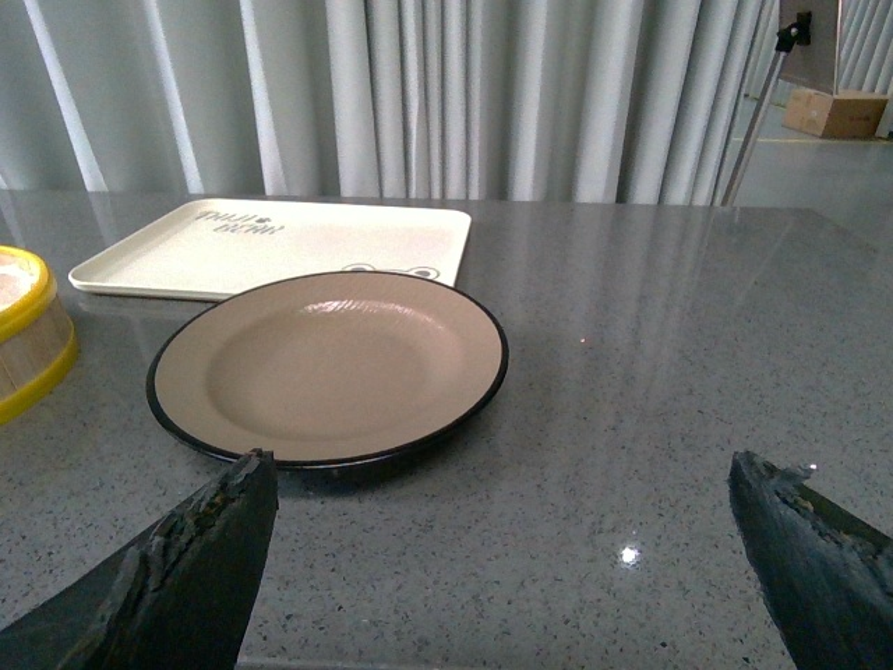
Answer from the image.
how much to nudge the hand left or right for the black-rimmed beige plate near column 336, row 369
Answer in inches. Answer in JSON. Use signs: + is right.
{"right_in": -3.4}

how far ahead along the gripper direction is the black-rimmed beige plate
Answer in inches. Answer in JSON.
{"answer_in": 10.0}

